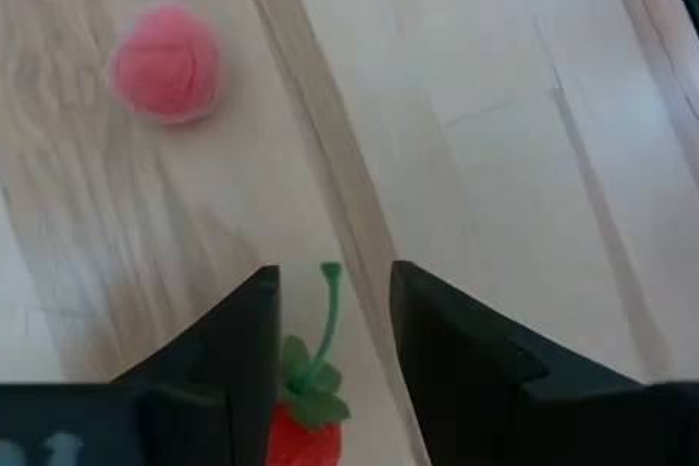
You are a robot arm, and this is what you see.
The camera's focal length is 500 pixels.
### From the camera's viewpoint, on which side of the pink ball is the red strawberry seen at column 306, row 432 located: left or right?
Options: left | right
right

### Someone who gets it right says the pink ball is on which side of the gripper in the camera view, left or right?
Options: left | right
left

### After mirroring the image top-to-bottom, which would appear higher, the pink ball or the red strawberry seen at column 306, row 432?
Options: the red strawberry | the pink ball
the red strawberry

